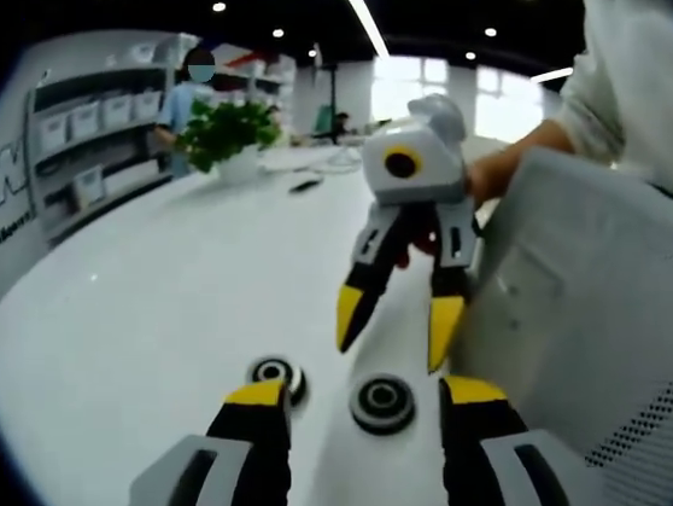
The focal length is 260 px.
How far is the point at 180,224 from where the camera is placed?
0.51 m

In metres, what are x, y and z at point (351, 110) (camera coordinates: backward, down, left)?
(-4.660, -2.904, -0.251)

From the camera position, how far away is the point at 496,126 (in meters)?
3.90

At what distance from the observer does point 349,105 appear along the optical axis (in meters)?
4.63

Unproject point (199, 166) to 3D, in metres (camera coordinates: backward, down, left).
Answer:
(-0.691, -0.272, 0.433)

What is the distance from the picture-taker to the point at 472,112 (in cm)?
397.1

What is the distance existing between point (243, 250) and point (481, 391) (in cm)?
36.3

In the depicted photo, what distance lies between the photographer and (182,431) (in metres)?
0.13

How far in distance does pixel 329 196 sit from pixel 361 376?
48.5 centimetres

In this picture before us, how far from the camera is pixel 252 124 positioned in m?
0.67

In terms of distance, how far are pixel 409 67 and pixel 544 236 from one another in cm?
543.7

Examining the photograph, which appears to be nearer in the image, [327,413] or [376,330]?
[327,413]

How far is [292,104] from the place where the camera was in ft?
13.97

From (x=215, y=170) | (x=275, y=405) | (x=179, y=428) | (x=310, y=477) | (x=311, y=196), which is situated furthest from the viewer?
(x=215, y=170)

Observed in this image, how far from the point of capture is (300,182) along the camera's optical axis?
2.472 ft

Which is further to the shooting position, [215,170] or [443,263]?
[215,170]

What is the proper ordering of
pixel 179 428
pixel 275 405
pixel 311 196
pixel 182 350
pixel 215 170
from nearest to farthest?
pixel 275 405, pixel 179 428, pixel 182 350, pixel 311 196, pixel 215 170

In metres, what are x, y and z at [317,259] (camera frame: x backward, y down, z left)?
(-0.343, 0.008, 0.025)

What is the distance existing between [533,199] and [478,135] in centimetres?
518.0

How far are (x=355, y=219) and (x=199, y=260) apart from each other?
0.28 m

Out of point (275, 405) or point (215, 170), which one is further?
point (215, 170)

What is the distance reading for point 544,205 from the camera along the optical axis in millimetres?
177

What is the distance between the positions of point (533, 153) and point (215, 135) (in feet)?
2.54
